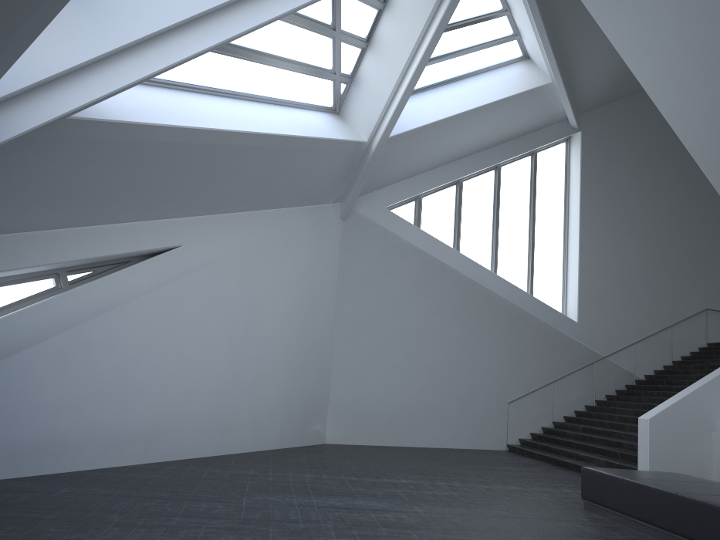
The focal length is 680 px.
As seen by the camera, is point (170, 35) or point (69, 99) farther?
point (170, 35)

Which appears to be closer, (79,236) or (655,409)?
(79,236)

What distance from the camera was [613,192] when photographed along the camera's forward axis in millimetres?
21224

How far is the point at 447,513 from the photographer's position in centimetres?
848

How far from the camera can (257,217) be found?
1404 centimetres

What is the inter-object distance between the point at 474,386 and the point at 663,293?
7529 millimetres

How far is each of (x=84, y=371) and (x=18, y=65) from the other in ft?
14.5

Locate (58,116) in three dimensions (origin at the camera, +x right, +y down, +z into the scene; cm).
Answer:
(-335, -170, 755)

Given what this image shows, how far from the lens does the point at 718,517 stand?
687 centimetres

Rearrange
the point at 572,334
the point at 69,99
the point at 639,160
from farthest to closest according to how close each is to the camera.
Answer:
the point at 639,160 → the point at 572,334 → the point at 69,99

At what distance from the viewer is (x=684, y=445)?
40.9 ft

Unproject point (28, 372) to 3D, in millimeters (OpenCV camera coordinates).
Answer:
(-4316, 1343, 8841)

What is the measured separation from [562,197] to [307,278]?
9539 millimetres

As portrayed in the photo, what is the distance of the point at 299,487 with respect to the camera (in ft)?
31.6

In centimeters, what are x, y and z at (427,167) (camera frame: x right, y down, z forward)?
(183, -275, 1847)

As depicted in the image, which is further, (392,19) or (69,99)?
(392,19)

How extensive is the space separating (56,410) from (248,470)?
3.20 meters

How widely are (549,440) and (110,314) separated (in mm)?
12007

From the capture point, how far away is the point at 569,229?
20907 mm

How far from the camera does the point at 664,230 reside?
2189cm

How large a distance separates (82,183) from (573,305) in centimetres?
1508

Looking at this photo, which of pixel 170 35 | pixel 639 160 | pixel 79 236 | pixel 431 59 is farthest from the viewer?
pixel 639 160

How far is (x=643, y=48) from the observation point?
40.1ft
